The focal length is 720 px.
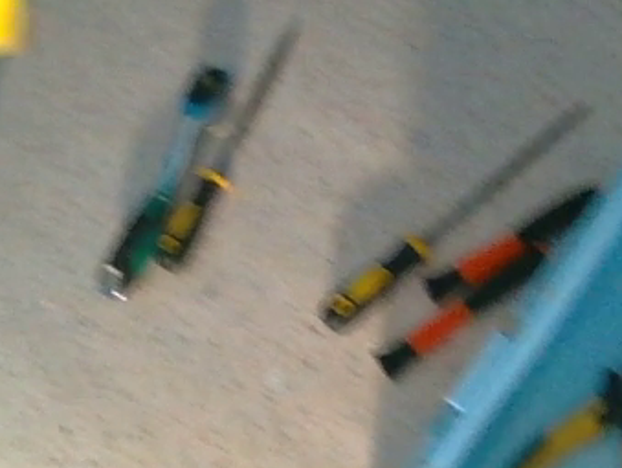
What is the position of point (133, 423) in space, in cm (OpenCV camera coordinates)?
(-9.1, 9.7, 36.0)

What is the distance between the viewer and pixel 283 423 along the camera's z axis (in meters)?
0.340

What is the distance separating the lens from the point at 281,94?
43.0 centimetres

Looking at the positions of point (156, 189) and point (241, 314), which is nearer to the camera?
point (241, 314)

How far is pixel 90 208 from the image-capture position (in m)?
0.431

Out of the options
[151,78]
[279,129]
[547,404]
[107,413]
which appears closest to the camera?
[547,404]

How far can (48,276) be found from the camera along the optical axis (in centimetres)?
41.6

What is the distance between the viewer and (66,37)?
50.4 cm

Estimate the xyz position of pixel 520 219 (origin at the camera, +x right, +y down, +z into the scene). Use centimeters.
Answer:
(10.2, -0.7, 35.5)

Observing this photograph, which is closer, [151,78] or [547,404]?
[547,404]

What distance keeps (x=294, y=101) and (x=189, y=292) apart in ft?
0.419

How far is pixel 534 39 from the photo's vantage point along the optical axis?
1.314ft

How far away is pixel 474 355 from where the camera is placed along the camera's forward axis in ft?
1.085

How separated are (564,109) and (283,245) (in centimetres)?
16.1

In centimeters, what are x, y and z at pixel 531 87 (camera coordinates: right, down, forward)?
(11.6, -7.7, 38.7)

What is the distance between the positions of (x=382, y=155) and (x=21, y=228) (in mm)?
224

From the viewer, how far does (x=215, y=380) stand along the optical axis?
1.177 feet

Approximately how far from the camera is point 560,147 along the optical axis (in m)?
0.367

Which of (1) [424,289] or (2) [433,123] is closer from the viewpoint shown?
(1) [424,289]

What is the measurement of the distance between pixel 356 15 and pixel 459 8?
0.199 ft

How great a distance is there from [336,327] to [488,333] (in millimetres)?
71

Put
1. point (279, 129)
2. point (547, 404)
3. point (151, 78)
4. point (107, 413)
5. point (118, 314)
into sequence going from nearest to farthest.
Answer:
point (547, 404), point (107, 413), point (118, 314), point (279, 129), point (151, 78)

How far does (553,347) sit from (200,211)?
0.640ft
